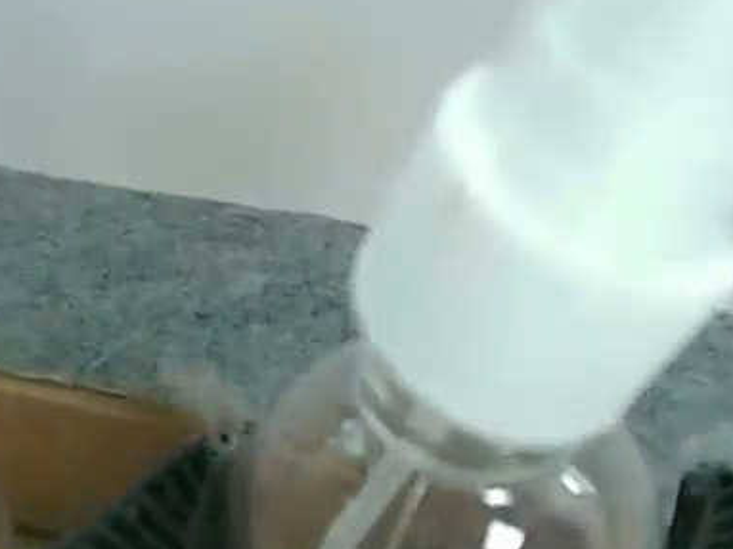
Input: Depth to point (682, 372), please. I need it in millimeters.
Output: 228 mm
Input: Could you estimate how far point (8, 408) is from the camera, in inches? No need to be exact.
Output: 6 in
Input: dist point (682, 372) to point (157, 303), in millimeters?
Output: 138 mm
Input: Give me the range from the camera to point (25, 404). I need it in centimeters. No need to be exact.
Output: 15 cm
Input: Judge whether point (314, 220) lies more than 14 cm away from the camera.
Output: yes
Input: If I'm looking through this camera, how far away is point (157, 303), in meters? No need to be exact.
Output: 0.22 m
